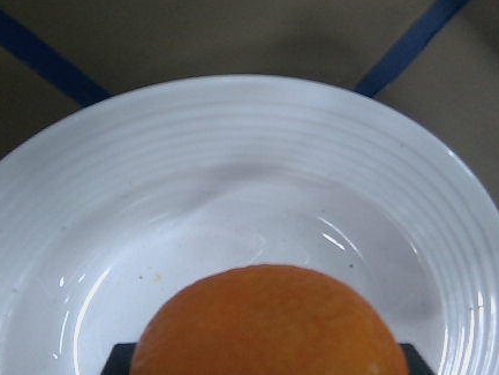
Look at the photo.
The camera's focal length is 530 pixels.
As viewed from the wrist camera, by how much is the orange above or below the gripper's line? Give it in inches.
up: 0.7

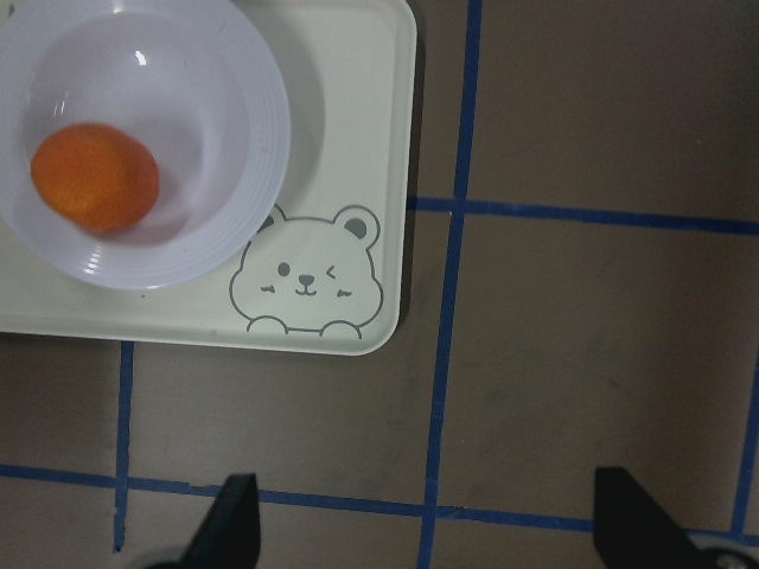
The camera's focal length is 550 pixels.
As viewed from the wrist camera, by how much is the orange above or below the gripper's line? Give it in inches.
up: 4.2

